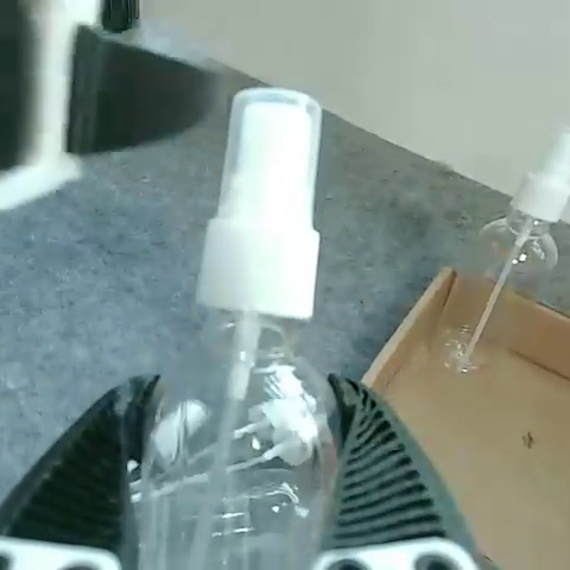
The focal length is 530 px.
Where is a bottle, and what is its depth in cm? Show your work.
Location: (513, 252)
Opposite edges: (482, 230), (551, 271)
Span in the image = sqrt((551 - 482)^2 + (271 - 230)^2) = 80 px
True span: about 3.9 cm
Depth = focal length * true span / span in the image = 530 * 3.9 / 80 = 25.8 cm
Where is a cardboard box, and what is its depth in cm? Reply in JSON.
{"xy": [521, 434], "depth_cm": 29.0}
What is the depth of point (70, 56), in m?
0.105
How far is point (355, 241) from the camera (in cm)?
40.3
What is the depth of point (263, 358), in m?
0.105
